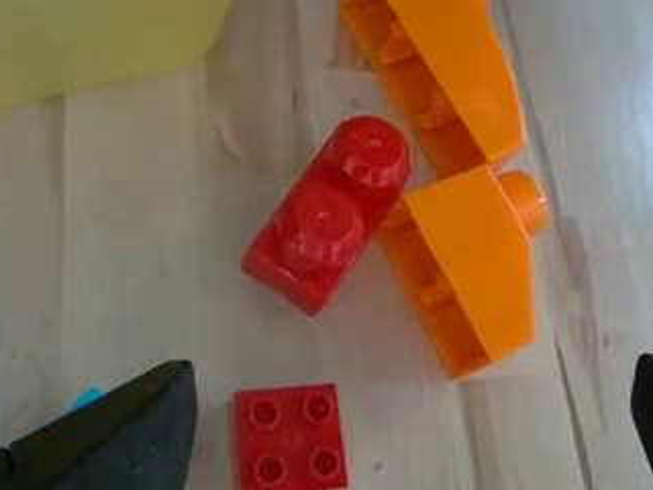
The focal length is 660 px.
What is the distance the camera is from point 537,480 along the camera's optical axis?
0.228m

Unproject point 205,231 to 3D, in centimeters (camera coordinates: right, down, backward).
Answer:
(-4.2, -0.4, -23.4)

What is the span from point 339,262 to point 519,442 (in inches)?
3.74

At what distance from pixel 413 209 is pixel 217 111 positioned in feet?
0.279

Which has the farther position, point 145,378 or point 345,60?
point 345,60

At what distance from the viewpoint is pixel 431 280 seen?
0.752ft

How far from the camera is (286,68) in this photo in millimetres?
268

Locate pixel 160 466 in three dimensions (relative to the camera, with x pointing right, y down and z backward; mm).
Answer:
(-23, 30, -91)

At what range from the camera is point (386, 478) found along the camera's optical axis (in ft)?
0.711

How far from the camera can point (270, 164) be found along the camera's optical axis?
250 mm

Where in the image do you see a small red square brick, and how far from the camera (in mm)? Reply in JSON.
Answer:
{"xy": [290, 437], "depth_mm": 195}

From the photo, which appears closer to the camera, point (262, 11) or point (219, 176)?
point (219, 176)

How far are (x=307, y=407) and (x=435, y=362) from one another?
0.196 feet

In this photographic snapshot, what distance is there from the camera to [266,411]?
0.197m

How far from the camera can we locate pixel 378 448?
0.220 metres

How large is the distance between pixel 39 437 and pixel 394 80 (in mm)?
220

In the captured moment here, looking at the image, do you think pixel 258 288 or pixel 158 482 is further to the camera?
pixel 258 288

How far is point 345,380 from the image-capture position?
0.226 m
